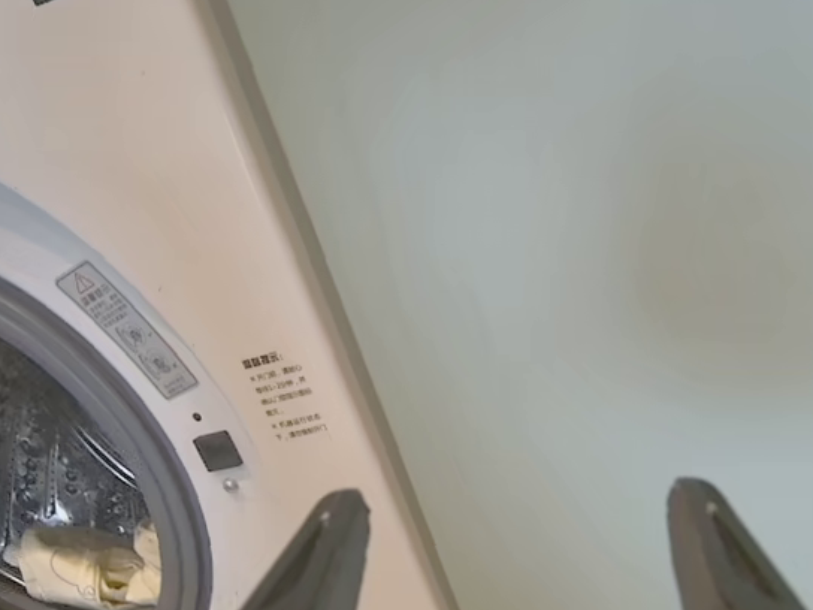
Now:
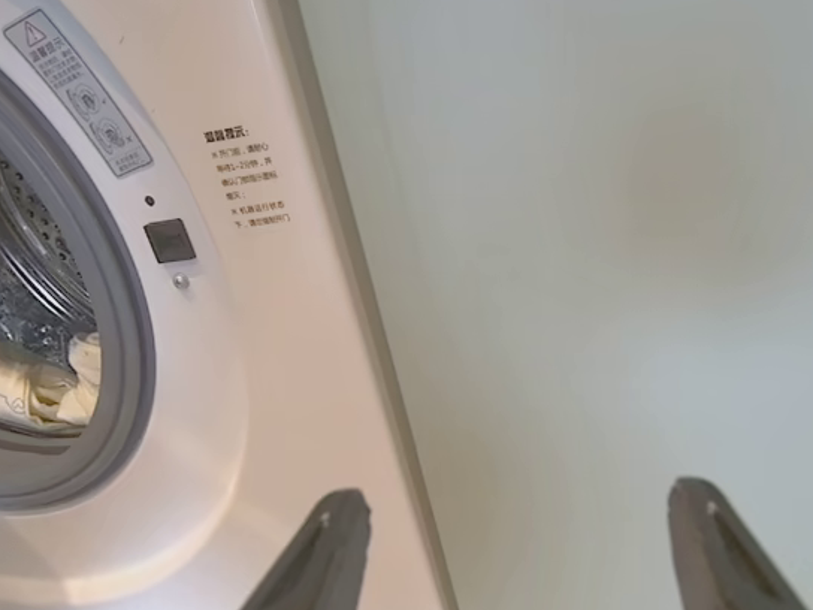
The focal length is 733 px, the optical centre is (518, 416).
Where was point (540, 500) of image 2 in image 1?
out of view
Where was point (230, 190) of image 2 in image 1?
[269, 408]
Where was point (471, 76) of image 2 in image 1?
[485, 289]
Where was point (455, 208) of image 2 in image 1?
[482, 406]
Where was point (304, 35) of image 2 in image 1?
[325, 267]
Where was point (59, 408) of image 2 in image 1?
[127, 591]
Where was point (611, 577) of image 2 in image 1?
out of view
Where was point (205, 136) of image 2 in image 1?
[243, 363]
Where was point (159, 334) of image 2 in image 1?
[212, 534]
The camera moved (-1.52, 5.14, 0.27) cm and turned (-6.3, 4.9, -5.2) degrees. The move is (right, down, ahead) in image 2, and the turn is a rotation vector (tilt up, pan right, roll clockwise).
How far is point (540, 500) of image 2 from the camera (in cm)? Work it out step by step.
In image 1: out of view, so can't triangulate
Estimated depth ≈ 43.4 cm
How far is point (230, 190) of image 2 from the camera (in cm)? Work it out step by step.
In image 1: (269, 408)
Lens distortion: small
Without the rotation = (269, 408) rotated by (6.3, -4.9, 5.2) degrees = (200, 299)
Disparity in y = 299 - 190 = 109 px
Pixels from centre = 299 - 416 = -117 px
Depth = (focal length · move down - pixels from centre · move ahead) / disparity = (733 · 5.14 - (-117) · 0.27) / 109 = (3767.62 - (-31.59)) / 109 = 3799.21 / 109 = 34.9 cm
